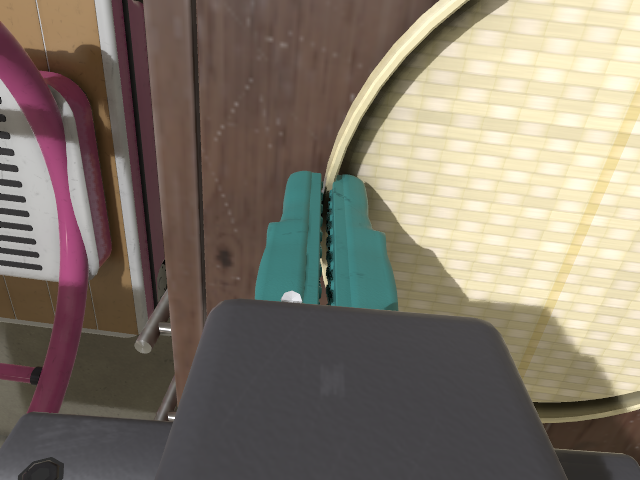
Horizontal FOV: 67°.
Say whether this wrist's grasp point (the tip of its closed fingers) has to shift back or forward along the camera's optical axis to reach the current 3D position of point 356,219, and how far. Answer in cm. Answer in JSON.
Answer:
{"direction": "back", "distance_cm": 3.2}

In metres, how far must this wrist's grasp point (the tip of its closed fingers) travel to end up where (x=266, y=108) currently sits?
0.045

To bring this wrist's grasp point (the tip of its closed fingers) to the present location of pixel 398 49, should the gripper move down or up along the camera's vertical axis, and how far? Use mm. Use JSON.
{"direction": "up", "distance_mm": 39}

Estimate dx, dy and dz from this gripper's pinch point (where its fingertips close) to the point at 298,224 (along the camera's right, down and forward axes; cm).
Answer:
(-0.7, 1.1, -3.9)

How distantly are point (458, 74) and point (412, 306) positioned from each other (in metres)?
0.091

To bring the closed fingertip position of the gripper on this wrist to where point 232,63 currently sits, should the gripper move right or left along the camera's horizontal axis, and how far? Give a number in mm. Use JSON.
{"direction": "left", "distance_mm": 34}

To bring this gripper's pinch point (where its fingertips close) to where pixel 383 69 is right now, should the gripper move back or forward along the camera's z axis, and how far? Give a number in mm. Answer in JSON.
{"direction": "back", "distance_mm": 29}

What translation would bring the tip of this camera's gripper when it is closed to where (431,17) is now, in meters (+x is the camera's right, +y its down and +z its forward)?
(0.029, -0.045, -0.036)

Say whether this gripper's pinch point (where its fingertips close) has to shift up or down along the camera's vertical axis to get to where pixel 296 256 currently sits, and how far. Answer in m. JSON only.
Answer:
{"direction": "down", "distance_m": 0.020}

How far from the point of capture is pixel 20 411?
1.538m

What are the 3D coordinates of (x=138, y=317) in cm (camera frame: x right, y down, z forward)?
(-39.1, 16.7, 103.8)

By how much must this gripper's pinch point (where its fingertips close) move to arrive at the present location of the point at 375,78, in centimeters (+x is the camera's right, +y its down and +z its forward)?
(1.5, -3.2, -2.7)

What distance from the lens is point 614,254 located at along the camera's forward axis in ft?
0.578

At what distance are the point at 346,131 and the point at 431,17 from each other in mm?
39

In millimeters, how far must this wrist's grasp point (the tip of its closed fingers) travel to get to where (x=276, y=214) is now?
46

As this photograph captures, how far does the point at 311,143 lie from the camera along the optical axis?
191 millimetres

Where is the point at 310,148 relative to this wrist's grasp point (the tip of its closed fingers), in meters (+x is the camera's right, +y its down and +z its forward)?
(-0.005, -0.021, 0.024)

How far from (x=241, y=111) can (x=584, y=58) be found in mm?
117

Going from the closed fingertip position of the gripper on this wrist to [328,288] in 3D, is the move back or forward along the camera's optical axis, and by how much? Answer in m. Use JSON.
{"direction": "back", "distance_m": 0.042}

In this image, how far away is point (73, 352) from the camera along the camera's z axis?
0.861 meters
